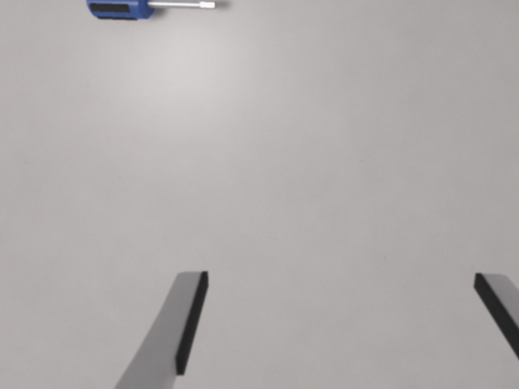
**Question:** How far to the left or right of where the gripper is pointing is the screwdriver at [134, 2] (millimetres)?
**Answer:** Left: 115 millimetres.

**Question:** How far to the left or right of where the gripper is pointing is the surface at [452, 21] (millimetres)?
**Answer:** Right: 87 millimetres.

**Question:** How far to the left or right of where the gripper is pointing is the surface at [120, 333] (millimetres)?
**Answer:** Left: 159 millimetres.

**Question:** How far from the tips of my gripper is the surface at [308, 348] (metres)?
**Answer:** 0.288 metres.

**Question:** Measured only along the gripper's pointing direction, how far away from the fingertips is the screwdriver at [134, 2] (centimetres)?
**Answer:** 23.6 centimetres.

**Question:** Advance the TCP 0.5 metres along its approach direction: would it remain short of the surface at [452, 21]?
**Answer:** Nope.

